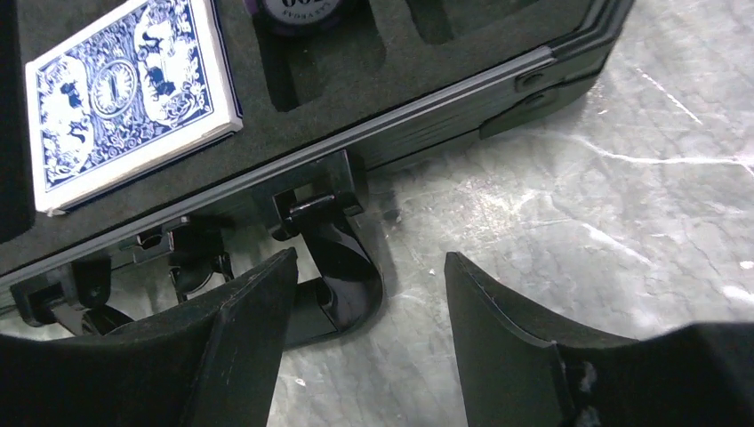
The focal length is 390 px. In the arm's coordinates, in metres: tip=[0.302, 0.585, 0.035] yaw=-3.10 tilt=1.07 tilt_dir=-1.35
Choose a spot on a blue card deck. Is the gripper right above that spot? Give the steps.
Blue card deck: at (132, 102)
Going straight down, the gripper lands at: (369, 260)
Offset right in the image: about -0.073 m
Offset up in the image: about 0.054 m
Image right, in the arm's axes = (cos(yaw), sin(yaw)) = (cos(-3.10), sin(-3.10)) = (-0.999, -0.042)
Image up, in the arm's axes = (-sin(yaw), cos(yaw)) = (0.042, -0.999)
Move = offset right * image right + offset up * image up = -0.073 * (-0.999, -0.042) + 0.054 * (0.042, -0.999) = (0.075, -0.051) m
Target = tip + move = (0.302, 0.585) + (0.075, -0.051) = (0.377, 0.534) m
Length of the move = sqrt(0.075^2 + (-0.051)^2) = 0.091 m
Lined up (within 0.02 m)? 0.091 >= 0.02, so no
